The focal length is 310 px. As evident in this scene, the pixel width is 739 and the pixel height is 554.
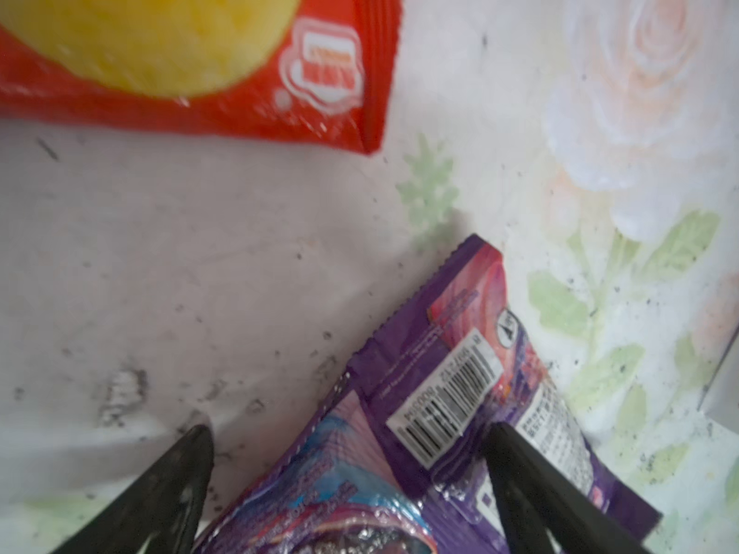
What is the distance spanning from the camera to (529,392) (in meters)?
0.108

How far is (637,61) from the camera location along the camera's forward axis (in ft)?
0.393

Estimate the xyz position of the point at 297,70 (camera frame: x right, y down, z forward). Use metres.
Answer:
(-0.016, -0.043, 0.067)

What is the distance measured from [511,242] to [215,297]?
10.4cm

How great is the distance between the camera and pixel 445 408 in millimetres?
91

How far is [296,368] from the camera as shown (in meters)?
0.100

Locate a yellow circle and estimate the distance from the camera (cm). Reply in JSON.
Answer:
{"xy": [160, 72], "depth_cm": 5.6}

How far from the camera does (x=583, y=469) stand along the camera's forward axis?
0.412 ft

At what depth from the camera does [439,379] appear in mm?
92

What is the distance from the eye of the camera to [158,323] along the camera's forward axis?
82 millimetres

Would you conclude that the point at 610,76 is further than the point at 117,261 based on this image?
Yes

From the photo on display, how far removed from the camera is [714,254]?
0.170 meters

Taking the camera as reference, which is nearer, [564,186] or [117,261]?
[117,261]

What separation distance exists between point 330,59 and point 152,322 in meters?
0.078

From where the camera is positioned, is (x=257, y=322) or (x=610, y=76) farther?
(x=610, y=76)

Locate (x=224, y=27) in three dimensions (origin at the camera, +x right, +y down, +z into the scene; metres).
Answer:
(-0.029, -0.046, 0.058)

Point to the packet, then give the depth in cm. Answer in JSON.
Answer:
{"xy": [448, 407], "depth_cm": 9.2}

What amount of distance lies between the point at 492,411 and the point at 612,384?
0.109m

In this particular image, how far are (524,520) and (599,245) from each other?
10.5 centimetres
